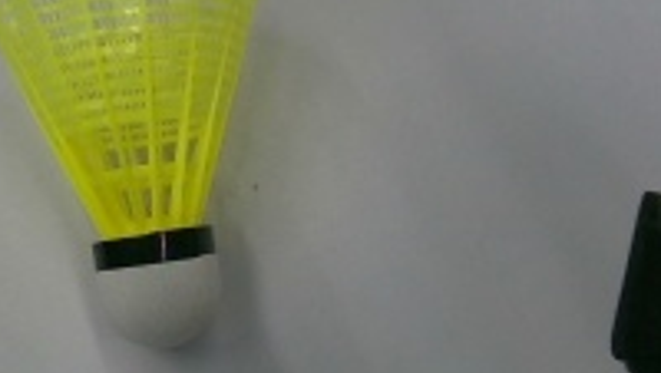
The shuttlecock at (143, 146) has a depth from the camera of 139 mm.
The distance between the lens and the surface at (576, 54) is 198 mm.
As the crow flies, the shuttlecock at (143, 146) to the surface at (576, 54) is 118 mm.
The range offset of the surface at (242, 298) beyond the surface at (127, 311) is 23 mm.
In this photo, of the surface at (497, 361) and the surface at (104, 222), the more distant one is the surface at (497, 361).
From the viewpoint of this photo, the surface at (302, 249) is 172 mm away.
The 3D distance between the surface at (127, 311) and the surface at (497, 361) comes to 82 mm.
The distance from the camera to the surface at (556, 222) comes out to 181 mm.
